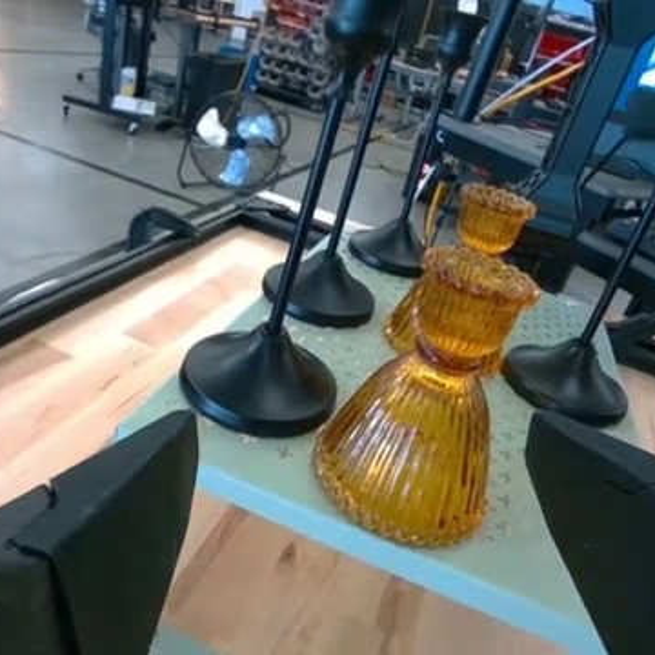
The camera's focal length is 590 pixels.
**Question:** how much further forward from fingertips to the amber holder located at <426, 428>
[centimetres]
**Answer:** 8.9

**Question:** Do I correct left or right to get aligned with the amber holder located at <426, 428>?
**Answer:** right

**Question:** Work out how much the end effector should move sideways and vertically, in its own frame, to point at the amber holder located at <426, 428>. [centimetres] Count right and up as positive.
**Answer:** (3.0, -4.8)

